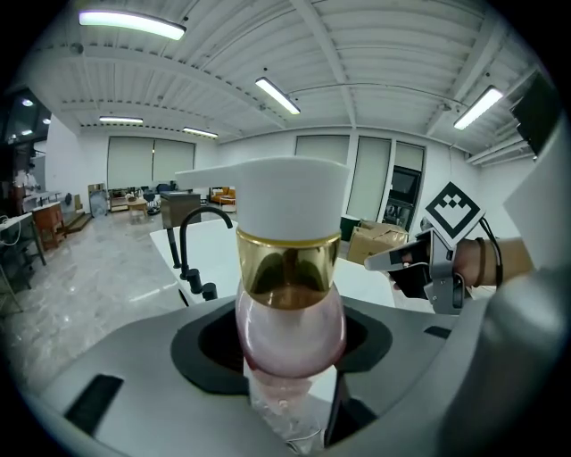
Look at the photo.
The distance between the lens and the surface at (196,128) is 318.0 centimetres.
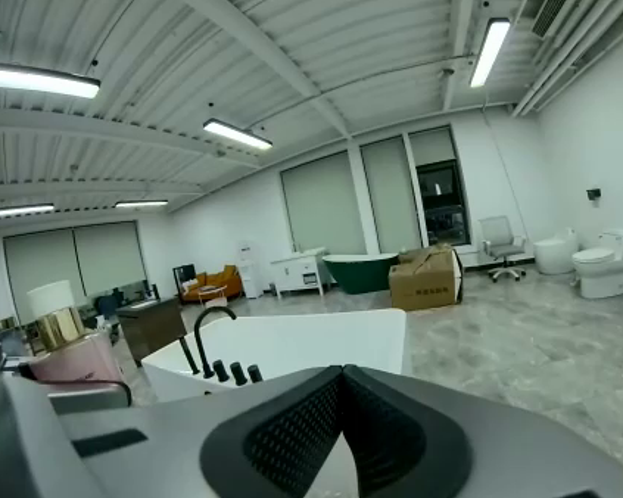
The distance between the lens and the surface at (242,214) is 520.8 centimetres.
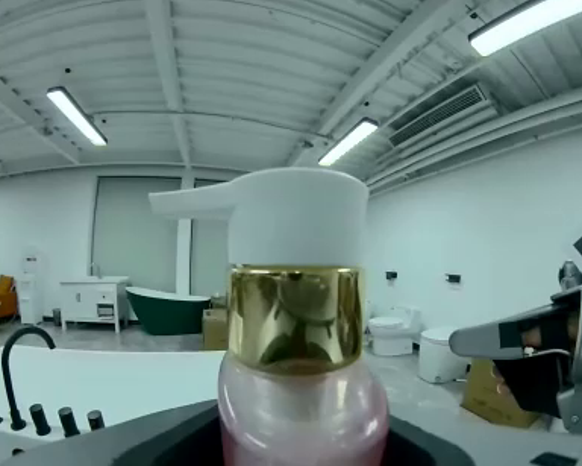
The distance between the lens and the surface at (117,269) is 334.7 centimetres.
